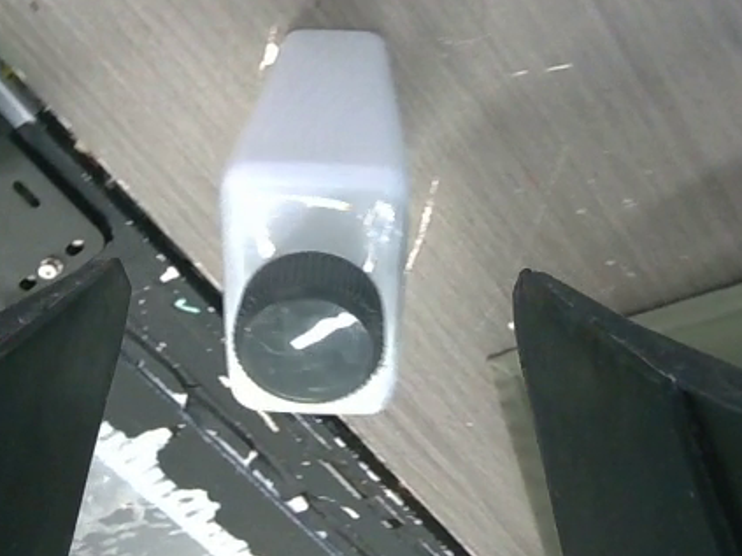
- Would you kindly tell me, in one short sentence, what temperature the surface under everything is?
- I'm sorry, but I can't tell the surface's temperature from a photo.
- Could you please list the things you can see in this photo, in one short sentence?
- I can see a white bottle with a dark round cap, a scratched brushed surface, two dark gripper fingers, a worn black frame with pale flecks, and part of a greenish-grey item at the right.
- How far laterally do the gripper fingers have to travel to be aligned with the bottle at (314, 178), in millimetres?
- left 1 millimeter
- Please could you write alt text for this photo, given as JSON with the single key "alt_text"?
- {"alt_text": "A white, square-sided bottle with a dark ridged cap on a scratched brushed surface, seen between two dark gripper fingers."}
